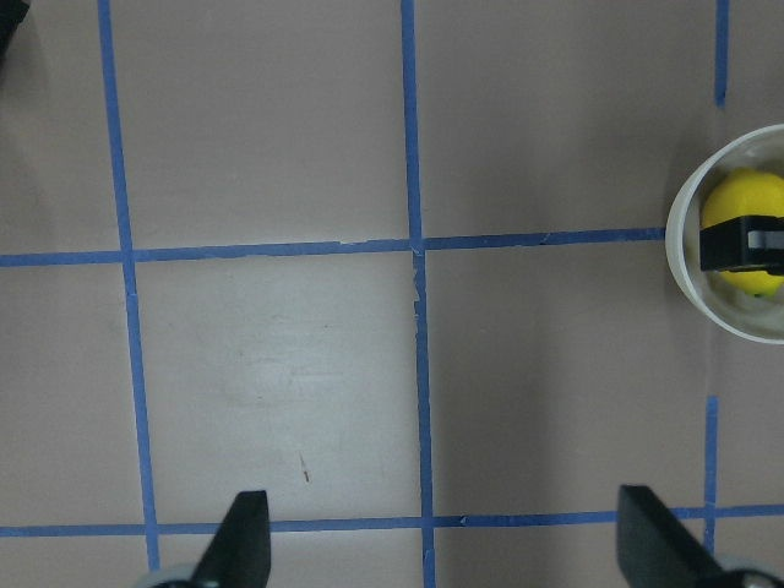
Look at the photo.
From the wrist camera view, how far is the bowl @ [704, 300] from the fingertips? No need to be exact.
Answer:
0.35 meters
